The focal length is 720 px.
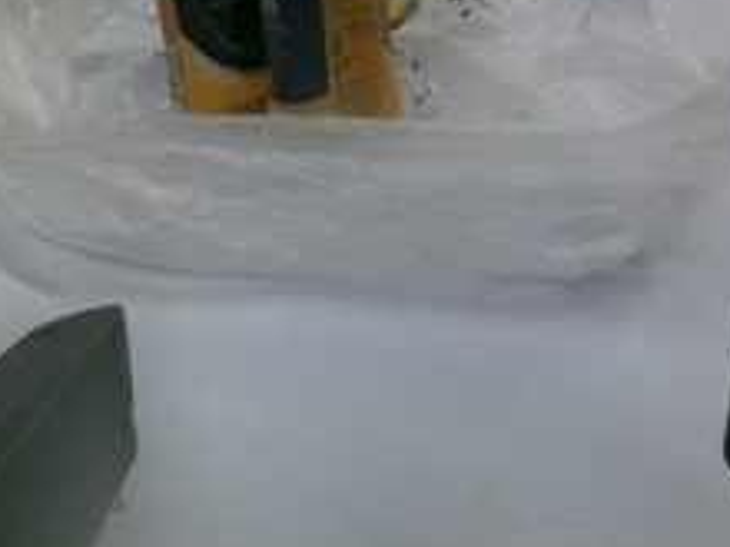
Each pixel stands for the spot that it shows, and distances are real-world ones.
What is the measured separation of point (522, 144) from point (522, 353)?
0.220 ft

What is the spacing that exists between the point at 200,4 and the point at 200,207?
3.54 inches

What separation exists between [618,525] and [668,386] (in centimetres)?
5.1

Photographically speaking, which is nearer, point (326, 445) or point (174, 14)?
point (326, 445)

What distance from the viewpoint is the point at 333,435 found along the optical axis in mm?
205

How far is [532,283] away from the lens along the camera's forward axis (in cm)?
24.8

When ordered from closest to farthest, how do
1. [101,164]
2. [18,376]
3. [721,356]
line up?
[18,376]
[721,356]
[101,164]

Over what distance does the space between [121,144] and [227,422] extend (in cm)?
11.1

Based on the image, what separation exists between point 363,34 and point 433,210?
0.08 m

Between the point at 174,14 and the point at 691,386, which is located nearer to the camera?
the point at 691,386

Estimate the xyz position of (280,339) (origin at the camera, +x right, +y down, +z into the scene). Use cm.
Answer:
(-2.8, 2.2, 23.5)

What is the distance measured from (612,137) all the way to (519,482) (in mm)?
111

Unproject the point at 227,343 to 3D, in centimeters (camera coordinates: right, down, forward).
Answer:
(-4.5, 2.3, 23.6)

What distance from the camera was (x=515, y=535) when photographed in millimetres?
178

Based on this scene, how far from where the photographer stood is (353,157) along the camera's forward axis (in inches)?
9.68

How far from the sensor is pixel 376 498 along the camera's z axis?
0.19 meters

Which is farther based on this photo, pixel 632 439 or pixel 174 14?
pixel 174 14

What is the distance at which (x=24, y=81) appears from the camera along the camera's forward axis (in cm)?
32.1

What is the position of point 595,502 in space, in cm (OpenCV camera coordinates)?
(5.9, 5.9, 18.4)

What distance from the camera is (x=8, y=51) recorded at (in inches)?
12.64

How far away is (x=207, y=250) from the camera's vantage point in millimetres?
262

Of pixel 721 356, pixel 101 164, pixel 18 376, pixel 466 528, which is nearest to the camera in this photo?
pixel 18 376

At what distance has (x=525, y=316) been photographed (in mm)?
236
